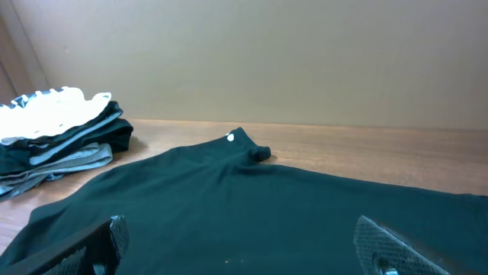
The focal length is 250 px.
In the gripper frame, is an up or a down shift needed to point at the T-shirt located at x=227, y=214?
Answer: Down.
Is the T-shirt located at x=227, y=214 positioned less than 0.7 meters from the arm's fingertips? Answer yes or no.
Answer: Yes.
